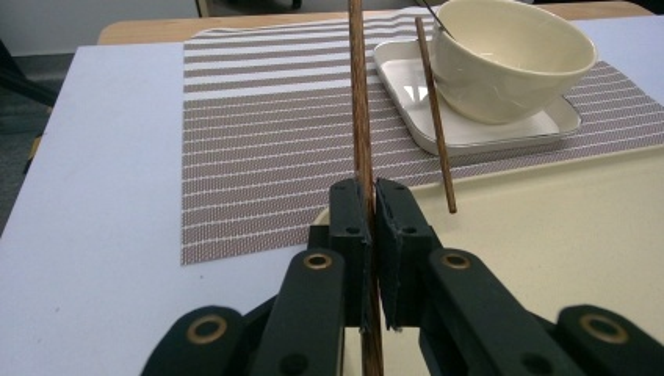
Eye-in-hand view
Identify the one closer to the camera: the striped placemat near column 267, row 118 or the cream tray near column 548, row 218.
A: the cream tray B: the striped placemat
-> A
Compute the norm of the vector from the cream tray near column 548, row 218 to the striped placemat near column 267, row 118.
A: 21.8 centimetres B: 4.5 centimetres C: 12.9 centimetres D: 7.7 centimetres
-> A
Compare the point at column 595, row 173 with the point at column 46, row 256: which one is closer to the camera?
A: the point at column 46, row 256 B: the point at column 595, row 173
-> A
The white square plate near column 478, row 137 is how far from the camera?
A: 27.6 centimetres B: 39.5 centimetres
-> A
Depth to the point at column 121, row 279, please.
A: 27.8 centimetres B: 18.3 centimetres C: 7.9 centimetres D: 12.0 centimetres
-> B
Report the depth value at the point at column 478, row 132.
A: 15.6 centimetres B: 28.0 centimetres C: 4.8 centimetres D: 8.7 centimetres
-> B
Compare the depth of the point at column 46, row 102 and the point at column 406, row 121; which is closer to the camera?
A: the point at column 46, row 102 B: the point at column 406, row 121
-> B
